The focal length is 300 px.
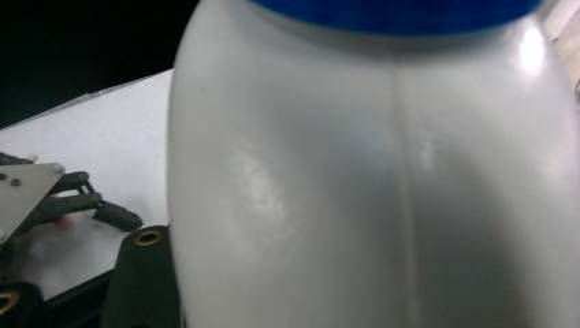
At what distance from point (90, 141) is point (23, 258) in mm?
149

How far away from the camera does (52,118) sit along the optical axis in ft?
1.28

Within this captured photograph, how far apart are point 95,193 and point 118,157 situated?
96 mm

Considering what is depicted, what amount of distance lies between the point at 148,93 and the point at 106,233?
0.717 ft

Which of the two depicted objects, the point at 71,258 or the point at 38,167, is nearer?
the point at 38,167

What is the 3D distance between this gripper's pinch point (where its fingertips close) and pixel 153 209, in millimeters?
254

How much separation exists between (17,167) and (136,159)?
165mm

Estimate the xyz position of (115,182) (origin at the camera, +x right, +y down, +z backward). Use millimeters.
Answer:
(-195, 21, -332)

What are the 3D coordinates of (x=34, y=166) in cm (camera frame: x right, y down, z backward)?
(-16.9, 0.2, -19.6)

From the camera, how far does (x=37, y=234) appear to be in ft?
0.96

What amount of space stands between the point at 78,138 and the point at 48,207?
0.529 feet

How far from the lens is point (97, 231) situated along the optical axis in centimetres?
29.4

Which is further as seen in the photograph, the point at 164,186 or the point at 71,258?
the point at 164,186

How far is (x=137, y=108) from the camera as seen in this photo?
0.41 meters

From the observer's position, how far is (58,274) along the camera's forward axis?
268 mm

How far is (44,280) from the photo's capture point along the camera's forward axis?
0.867 feet

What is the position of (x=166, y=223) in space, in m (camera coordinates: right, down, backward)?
(-0.126, 0.061, -0.302)

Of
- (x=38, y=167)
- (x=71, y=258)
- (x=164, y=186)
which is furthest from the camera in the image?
(x=164, y=186)

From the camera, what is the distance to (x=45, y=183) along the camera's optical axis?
0.20m

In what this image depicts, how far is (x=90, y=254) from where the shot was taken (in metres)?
0.28

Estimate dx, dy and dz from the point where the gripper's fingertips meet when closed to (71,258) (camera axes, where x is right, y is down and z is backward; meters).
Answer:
(-0.213, 0.083, -0.164)

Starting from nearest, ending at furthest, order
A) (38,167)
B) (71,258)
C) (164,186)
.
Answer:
(38,167) → (71,258) → (164,186)

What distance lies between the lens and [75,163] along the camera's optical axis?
13.67 inches

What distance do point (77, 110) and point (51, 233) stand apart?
0.19m
